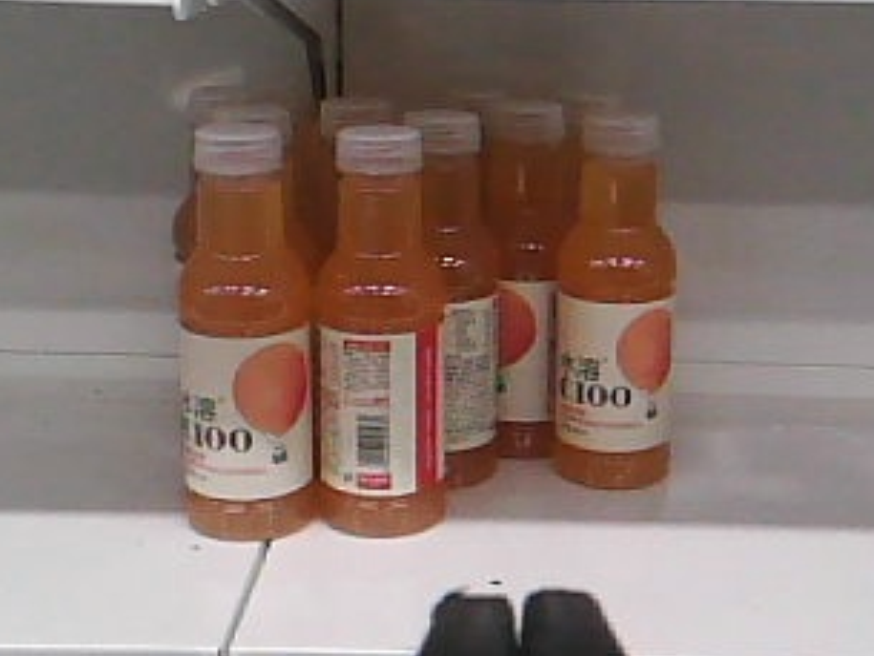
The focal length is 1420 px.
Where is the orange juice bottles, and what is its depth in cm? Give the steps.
Position in the image: (371, 330)
Edges: (381, 127), (381, 537)
Size in the image = 537 - 127 = 410 px
Physical size ≈ 19.7 cm
Distance = focal length × physical size / size in the image = 1420 × 19.7 / 410 = 68.2 cm
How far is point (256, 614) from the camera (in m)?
0.62
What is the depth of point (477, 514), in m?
0.72
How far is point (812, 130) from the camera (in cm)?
86.5
